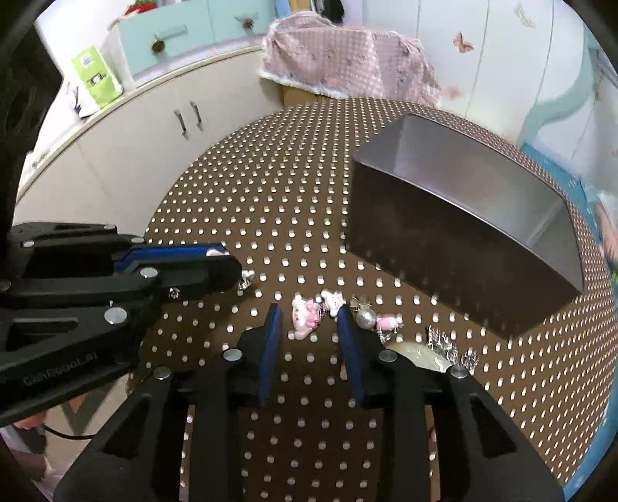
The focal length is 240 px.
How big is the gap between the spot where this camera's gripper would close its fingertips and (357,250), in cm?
5.3

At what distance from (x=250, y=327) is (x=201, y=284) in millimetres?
52

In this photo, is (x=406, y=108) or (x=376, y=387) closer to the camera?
(x=376, y=387)

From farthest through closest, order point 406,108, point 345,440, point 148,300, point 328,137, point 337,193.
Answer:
1. point 406,108
2. point 328,137
3. point 337,193
4. point 345,440
5. point 148,300

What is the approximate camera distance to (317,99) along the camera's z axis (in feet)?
2.946

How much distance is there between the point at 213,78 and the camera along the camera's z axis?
66.3 cm

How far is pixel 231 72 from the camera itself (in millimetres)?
704

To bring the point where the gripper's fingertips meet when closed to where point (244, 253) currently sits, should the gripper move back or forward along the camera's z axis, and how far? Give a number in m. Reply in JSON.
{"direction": "forward", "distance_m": 0.032}

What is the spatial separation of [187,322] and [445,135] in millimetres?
207

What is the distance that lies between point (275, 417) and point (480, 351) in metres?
0.126

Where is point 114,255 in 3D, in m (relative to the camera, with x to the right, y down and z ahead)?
(-0.087, 0.002, 0.080)

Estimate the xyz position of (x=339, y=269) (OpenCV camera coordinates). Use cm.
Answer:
(2.0, 1.1, 15.1)

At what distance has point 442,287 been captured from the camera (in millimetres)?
125

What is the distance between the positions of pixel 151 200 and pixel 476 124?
0.968 meters

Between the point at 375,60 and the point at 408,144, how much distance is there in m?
0.796

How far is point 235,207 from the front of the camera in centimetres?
18.9

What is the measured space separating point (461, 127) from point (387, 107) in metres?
0.130

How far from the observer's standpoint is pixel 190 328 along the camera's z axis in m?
0.129

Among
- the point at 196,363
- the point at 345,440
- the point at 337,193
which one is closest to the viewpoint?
the point at 345,440

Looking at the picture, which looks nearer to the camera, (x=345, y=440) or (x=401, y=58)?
(x=345, y=440)

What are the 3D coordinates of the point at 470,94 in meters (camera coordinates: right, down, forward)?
(0.967, -0.943, 0.944)

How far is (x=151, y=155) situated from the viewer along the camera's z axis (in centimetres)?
63.2

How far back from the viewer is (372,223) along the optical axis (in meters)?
0.125

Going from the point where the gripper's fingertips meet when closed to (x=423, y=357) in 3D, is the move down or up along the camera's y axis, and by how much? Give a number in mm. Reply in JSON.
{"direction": "down", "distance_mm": 18}

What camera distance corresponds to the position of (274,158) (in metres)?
0.230

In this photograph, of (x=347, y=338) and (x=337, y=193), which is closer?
(x=347, y=338)

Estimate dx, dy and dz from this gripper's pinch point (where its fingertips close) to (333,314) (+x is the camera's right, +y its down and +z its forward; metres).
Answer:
(0.013, -0.001, 0.002)
